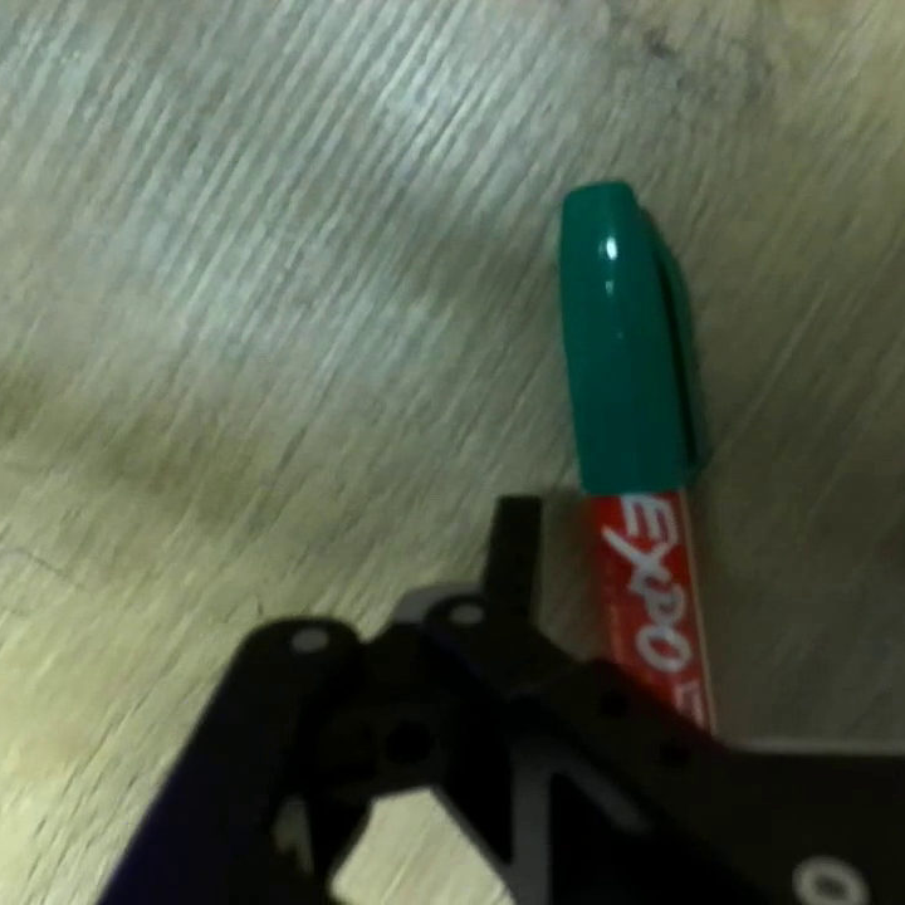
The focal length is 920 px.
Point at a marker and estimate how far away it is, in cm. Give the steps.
Location: (624, 293)
Endpoints: (580, 465), (707, 450)
Size in pixels = sqrt((707 - 580)^2 + (465 - 450)^2) = 128 px
Physical size ≈ 2.3 cm
Distance from the camera = focal length * physical size / size in pixels = 920 * 2.3 / 128 = 16.5 cm
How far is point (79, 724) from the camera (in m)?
0.189
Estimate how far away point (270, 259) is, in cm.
17.3
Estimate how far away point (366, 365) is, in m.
0.175
